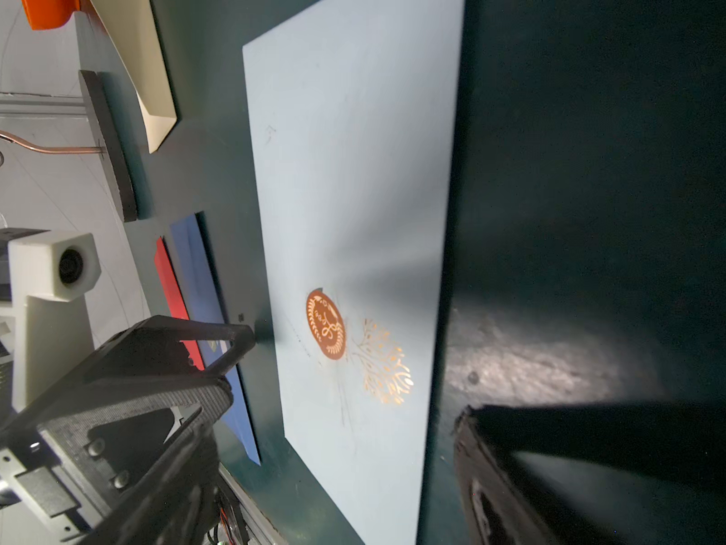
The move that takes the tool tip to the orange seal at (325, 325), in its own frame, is 0.00m to the left, 0.00m up and 0.05m forward.
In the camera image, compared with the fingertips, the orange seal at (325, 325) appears higher.
